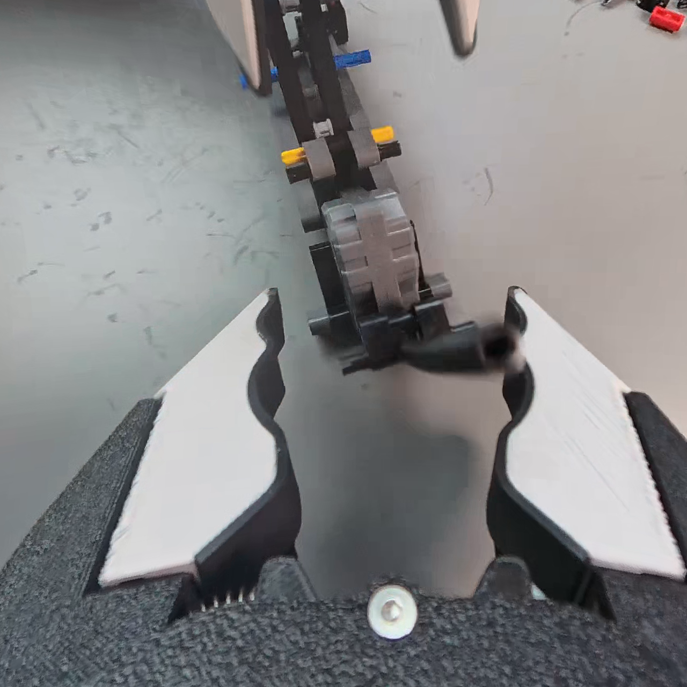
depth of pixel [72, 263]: 19.4 centimetres
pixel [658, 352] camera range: 15.7 centimetres
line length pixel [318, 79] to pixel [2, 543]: 19.7 centimetres
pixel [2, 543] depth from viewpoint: 16.2 centimetres
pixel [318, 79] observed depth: 16.5 centimetres
